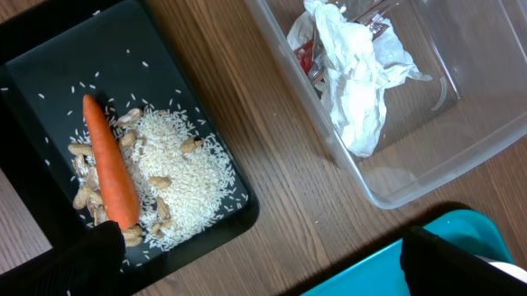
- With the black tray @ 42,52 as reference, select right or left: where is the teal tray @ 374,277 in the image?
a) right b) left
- a) right
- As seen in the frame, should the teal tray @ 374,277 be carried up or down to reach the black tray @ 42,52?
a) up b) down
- a) up
